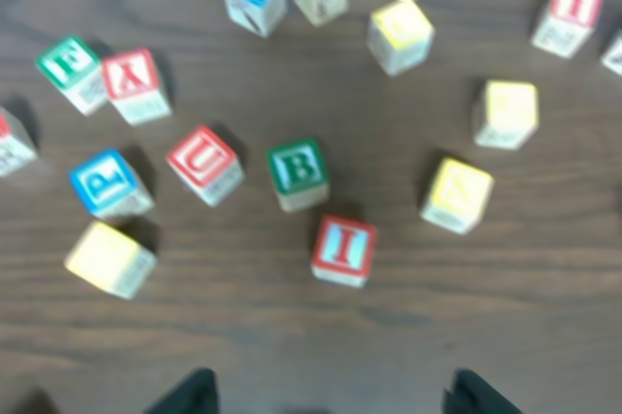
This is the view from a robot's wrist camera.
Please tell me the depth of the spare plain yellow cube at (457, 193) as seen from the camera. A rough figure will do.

About 27 centimetres.

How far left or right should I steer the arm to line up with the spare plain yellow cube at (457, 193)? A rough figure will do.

7 centimetres to the right.

